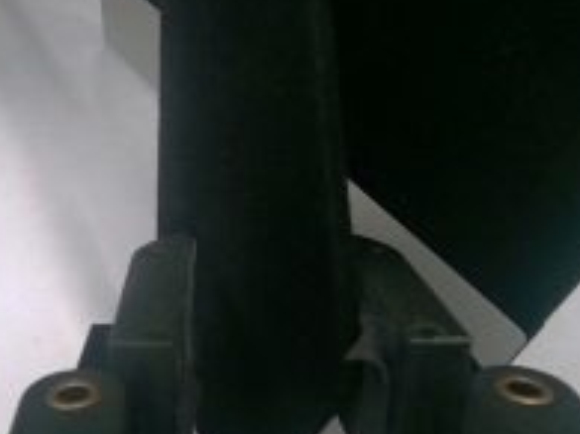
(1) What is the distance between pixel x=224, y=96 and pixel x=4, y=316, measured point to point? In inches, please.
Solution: Best guess: 3.9 inches.
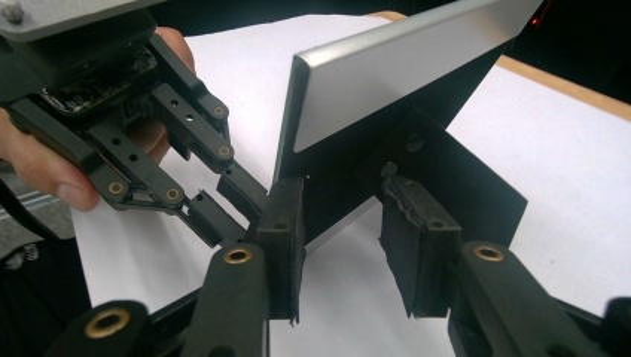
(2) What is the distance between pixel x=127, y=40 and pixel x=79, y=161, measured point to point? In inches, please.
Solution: Best guess: 2.1 inches.
